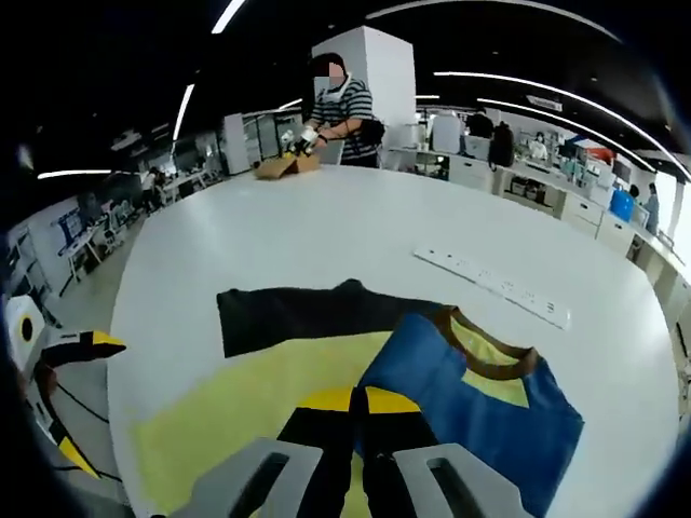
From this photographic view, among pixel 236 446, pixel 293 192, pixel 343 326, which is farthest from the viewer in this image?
pixel 293 192

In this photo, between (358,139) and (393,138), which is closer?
(358,139)

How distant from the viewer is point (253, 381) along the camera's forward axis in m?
0.199

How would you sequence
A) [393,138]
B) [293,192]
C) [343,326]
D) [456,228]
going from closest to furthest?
1. [343,326]
2. [456,228]
3. [293,192]
4. [393,138]

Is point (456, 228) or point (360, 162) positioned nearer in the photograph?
point (456, 228)

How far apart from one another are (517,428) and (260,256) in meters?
0.483

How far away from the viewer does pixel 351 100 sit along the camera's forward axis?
3.465 feet

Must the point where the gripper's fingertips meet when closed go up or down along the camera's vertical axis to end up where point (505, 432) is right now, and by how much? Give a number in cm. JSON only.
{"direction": "down", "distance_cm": 8.4}

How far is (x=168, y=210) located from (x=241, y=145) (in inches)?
186.10

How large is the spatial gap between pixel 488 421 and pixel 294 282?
32.2 cm

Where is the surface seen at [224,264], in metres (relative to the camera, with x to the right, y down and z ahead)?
(-0.269, -0.032, 0.418)

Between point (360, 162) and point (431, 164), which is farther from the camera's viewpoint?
point (431, 164)

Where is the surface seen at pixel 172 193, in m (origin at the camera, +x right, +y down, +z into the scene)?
(-3.967, -1.895, 3.543)

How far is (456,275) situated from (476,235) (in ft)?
0.549

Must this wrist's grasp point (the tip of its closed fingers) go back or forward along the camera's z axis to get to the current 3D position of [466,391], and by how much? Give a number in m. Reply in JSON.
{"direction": "forward", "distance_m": 0.051}

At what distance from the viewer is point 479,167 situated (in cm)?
168.7

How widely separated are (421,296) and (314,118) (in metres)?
1.488

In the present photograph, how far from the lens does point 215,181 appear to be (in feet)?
13.784

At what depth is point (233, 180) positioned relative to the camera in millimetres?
1251

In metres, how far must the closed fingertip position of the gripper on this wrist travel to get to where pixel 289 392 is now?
0.104

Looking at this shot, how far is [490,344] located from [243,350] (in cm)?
29.1

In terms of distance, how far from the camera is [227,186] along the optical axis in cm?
113.4

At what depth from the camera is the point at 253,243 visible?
0.477 m

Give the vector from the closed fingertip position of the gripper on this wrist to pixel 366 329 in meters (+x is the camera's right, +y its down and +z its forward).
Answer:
(0.002, 0.001, 0.133)

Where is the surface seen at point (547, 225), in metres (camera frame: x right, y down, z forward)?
(0.589, -0.170, 0.500)

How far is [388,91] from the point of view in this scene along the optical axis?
2.109 meters

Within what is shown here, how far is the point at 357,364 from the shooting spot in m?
0.213
